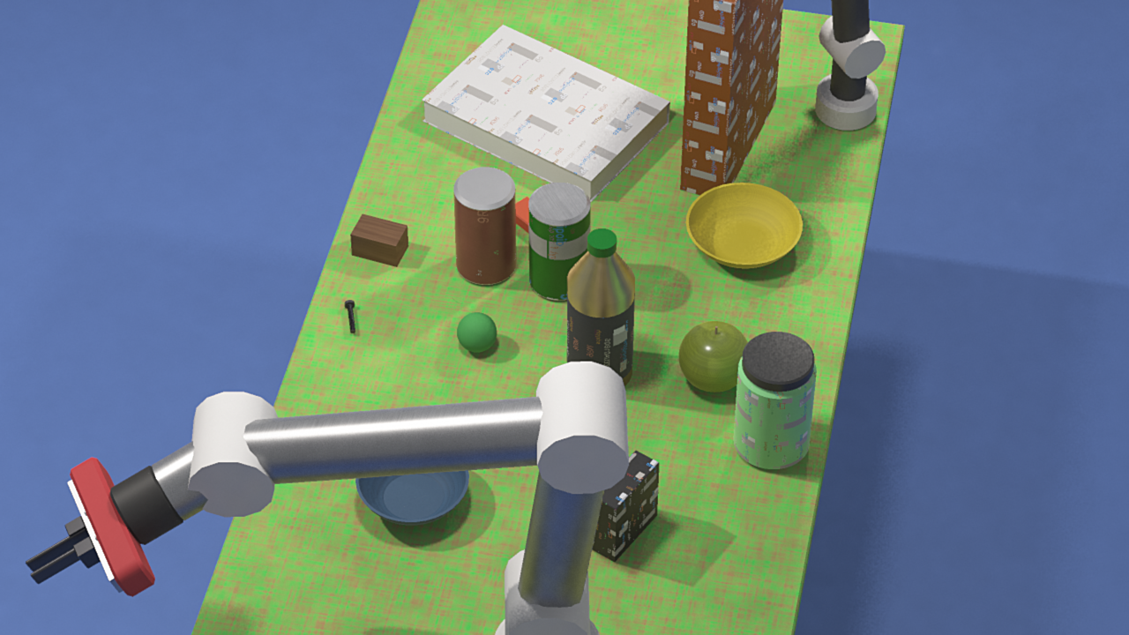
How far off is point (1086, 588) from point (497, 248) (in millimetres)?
1034

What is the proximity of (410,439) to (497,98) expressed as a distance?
0.817 meters

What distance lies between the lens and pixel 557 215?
3101 millimetres

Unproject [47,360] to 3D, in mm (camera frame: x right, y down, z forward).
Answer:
(-708, 59, 4012)

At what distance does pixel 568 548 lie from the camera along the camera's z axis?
2668 mm

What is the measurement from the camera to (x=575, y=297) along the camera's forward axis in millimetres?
3000

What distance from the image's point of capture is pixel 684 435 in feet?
10.010

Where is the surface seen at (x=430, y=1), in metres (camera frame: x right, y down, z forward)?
(-0.161, -0.380, 3.527)

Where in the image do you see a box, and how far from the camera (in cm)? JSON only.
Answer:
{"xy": [627, 507], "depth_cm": 289.6}

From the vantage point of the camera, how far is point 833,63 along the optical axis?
333.5 centimetres

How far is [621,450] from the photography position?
2552 mm

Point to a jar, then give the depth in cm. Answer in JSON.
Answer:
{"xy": [774, 400], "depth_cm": 293.5}

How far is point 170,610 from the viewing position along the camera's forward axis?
3716mm

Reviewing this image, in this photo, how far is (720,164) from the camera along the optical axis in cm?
325.1

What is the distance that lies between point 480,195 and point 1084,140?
148.1 cm

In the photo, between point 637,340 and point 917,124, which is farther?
point 917,124

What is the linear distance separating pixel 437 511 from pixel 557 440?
45.8cm

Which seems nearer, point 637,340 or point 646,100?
point 637,340

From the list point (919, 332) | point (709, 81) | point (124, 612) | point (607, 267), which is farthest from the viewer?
point (919, 332)
